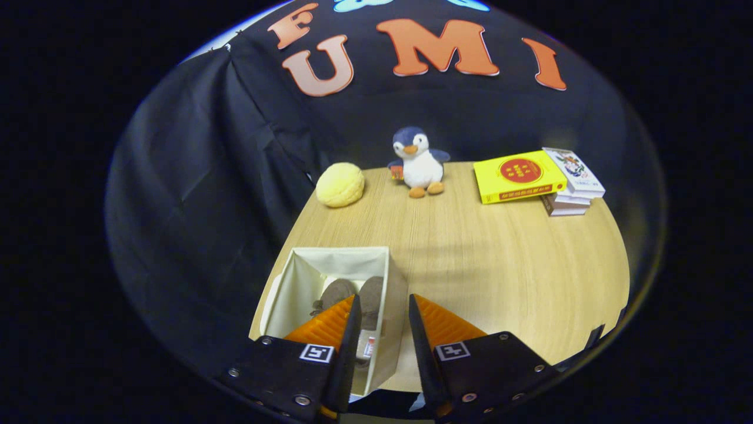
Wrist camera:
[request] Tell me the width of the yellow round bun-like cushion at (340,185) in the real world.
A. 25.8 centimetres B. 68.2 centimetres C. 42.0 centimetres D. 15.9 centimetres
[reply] D
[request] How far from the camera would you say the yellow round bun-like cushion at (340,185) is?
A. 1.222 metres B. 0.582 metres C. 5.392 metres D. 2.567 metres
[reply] B
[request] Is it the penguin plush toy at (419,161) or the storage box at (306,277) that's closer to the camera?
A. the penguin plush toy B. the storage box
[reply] B
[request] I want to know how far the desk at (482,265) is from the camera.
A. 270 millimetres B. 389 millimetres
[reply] B
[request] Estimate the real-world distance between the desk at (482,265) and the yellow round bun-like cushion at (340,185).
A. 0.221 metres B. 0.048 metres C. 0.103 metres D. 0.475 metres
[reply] D
